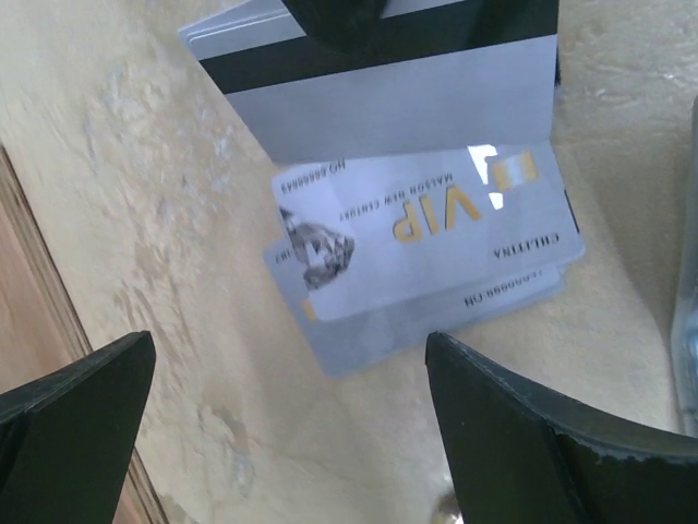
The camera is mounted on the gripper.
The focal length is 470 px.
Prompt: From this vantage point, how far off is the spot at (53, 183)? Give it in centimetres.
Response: 22.3cm

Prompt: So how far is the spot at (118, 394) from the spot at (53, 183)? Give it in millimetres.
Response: 158mm

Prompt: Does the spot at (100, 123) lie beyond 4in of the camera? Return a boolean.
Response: true

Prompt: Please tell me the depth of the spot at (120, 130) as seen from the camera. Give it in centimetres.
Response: 20.3cm

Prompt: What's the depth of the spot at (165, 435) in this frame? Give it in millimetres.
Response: 224mm

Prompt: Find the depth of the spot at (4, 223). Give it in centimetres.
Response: 22.1cm

